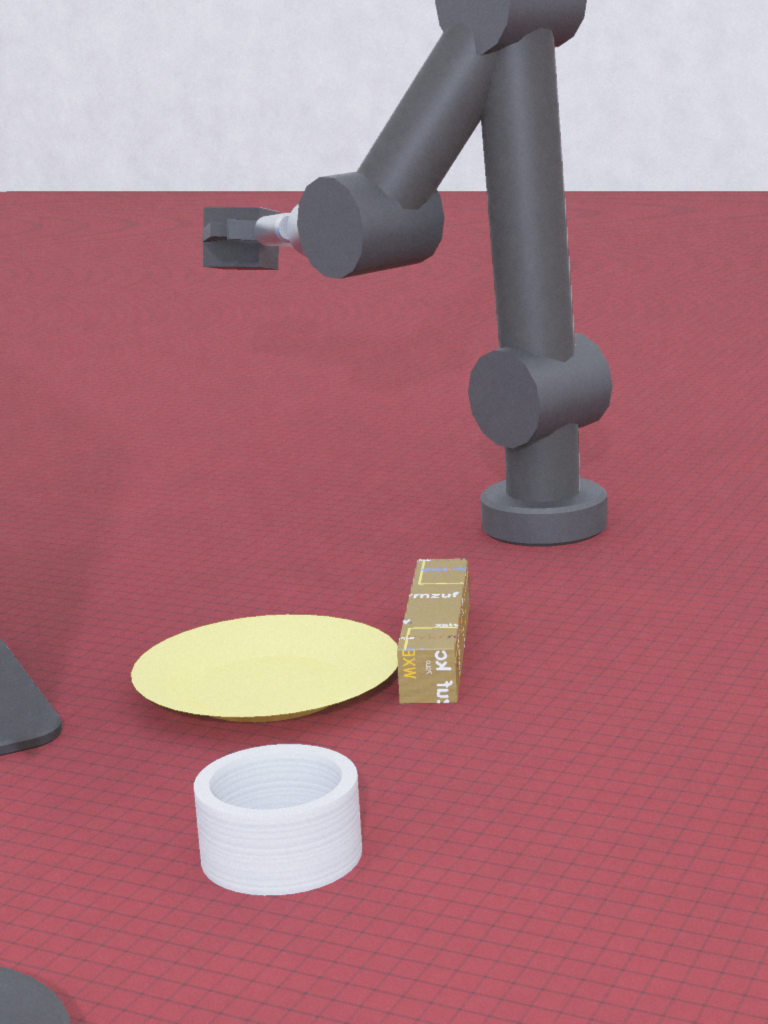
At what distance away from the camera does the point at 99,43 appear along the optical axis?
14.721 ft

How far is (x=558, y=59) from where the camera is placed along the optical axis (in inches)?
155.47

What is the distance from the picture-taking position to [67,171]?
4.65m

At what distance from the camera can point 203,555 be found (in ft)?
5.03

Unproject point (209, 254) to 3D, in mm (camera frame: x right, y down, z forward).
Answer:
(-180, -266, 1770)

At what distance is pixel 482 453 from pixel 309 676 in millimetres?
625

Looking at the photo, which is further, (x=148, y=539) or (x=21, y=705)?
(x=148, y=539)

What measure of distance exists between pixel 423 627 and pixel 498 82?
491 millimetres

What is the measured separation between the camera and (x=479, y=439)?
1870 millimetres

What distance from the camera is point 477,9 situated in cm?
140.1

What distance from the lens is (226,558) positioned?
1.52 m

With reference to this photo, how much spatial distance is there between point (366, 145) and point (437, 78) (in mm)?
2857

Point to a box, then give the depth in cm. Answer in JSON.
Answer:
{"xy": [434, 632], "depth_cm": 120.3}

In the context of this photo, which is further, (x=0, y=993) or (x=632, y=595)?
(x=632, y=595)

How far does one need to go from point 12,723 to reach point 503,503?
52.0 centimetres

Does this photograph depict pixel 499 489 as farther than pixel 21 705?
Yes

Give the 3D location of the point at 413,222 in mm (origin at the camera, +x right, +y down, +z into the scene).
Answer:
(25, -246, 1459)

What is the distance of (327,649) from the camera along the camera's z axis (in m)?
1.27
